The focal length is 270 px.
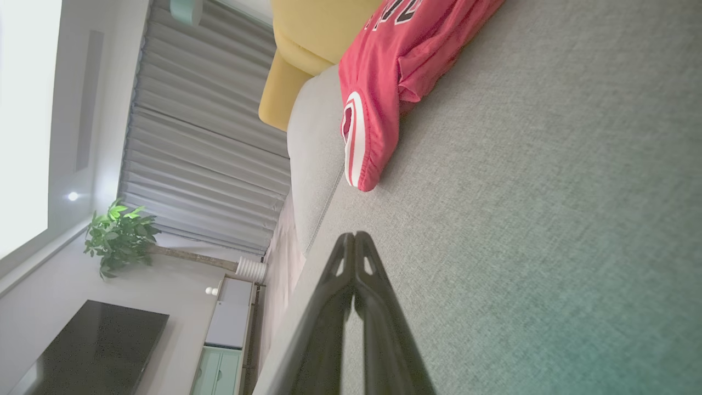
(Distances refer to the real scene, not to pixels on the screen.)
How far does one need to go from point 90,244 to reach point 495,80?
12.720 feet

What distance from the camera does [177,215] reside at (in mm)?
3632

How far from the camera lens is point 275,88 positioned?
252.9 centimetres

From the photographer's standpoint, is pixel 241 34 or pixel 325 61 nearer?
pixel 325 61

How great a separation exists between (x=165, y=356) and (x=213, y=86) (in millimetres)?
2876

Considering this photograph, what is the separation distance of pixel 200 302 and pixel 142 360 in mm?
848

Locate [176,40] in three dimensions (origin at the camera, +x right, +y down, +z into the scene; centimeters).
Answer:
(-190.8, -195.3, 285.0)

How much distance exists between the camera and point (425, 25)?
19.0 cm

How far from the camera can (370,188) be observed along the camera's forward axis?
9.55 inches

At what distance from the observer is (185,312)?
271.4 centimetres

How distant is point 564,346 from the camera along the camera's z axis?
0.330ft

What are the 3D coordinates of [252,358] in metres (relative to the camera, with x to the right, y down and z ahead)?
(-0.943, 1.328, 2.551)

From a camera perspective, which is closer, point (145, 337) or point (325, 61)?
point (325, 61)

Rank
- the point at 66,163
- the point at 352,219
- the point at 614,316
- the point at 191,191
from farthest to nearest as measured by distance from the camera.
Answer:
the point at 191,191, the point at 66,163, the point at 352,219, the point at 614,316

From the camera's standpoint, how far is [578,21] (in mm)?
128

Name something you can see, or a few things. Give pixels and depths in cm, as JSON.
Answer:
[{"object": "potted plant", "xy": [118, 235], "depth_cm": 280.9}, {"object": "garment", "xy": [390, 71], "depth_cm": 20.4}, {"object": "dark screen", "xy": [88, 346], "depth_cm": 199.7}]

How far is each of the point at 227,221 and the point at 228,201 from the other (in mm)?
323

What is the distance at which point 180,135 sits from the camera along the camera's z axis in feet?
10.651
